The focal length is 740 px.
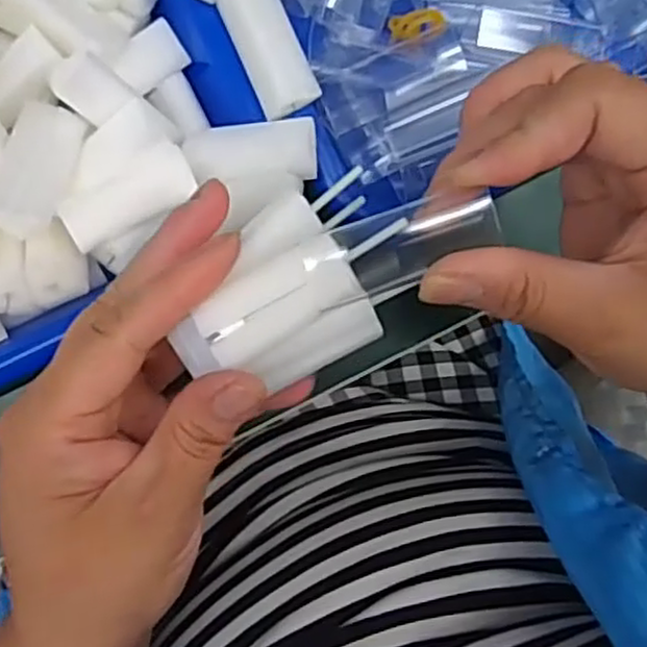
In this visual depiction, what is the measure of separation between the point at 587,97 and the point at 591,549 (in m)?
0.154

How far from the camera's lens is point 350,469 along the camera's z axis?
1.196ft

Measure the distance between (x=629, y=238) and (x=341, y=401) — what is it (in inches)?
9.08

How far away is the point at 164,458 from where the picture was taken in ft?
0.668

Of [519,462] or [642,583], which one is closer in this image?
[642,583]

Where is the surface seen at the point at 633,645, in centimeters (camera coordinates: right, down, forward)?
(9.2, 9.6, 21.8)

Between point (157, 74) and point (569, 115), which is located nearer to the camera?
point (569, 115)

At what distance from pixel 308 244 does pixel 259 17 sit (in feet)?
0.326

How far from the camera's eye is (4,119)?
24.7 cm

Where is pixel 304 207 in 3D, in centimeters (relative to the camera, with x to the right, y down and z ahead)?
(-0.5, -3.3, 21.6)

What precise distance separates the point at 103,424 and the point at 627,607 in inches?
6.67

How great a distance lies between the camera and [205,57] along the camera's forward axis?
0.273 meters

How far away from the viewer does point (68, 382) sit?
0.197 metres

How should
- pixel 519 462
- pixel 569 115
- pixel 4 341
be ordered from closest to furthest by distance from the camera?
1. pixel 569 115
2. pixel 4 341
3. pixel 519 462

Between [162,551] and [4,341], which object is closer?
[162,551]

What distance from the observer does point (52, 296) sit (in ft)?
0.802

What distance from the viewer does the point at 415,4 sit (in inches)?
11.55

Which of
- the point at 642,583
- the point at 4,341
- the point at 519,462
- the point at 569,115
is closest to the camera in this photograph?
the point at 569,115

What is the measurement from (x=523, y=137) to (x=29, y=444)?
155mm

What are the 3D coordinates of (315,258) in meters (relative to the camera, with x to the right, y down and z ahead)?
(-0.002, -0.018, 0.203)

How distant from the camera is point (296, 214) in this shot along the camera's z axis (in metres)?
0.215

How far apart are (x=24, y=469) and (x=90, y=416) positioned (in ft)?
0.079

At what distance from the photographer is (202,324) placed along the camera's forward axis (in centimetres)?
21.0
